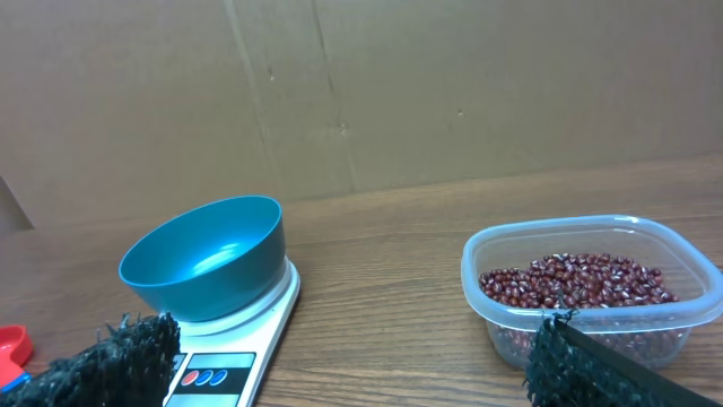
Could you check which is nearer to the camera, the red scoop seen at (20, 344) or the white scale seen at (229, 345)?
the white scale

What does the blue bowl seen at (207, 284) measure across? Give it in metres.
approx. 0.138 metres

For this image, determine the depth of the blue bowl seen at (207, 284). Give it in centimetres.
approx. 31.5 centimetres

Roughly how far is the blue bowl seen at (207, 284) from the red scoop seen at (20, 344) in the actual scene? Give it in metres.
approx. 0.280 metres

